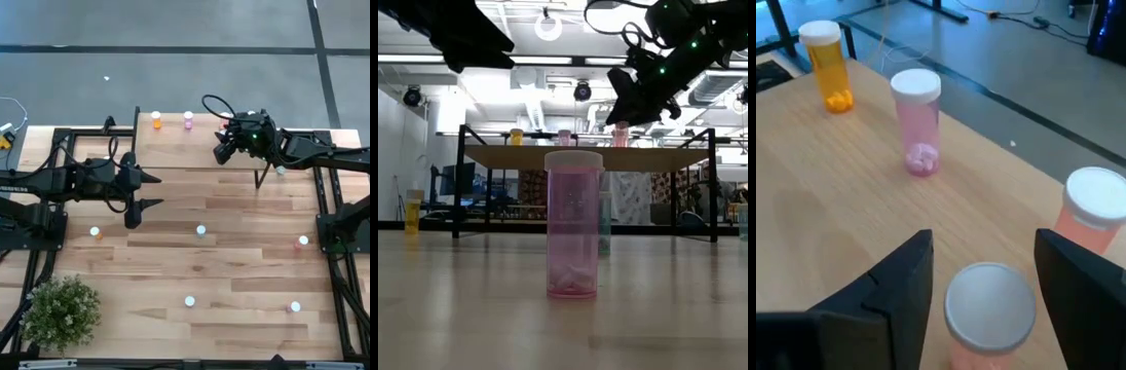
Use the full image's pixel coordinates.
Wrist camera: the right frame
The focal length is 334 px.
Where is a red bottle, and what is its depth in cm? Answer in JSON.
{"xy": [989, 315], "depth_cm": 9.2}
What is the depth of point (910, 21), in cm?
281.5
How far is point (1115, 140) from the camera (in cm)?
177.2
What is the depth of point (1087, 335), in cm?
7.2
